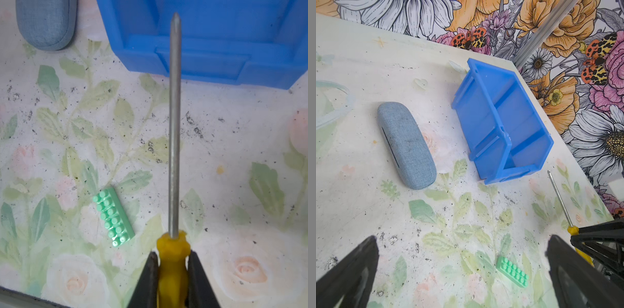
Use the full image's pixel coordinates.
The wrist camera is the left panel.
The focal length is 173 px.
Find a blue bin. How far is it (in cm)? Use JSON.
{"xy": [211, 61], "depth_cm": 13.8}
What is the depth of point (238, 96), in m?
0.178
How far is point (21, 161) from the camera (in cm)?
23.0
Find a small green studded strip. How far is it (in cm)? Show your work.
Pixel: (114, 216)
Edges: (101, 190), (125, 242)
Apparent size = sqrt((125 - 101)^2 + (242 - 190)^2) = 57 px
True size: about 5.7 cm
Distance from the camera = focal length * true size / apparent size = 173 * 5.7 / 57 = 17.3 cm
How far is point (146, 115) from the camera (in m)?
0.197
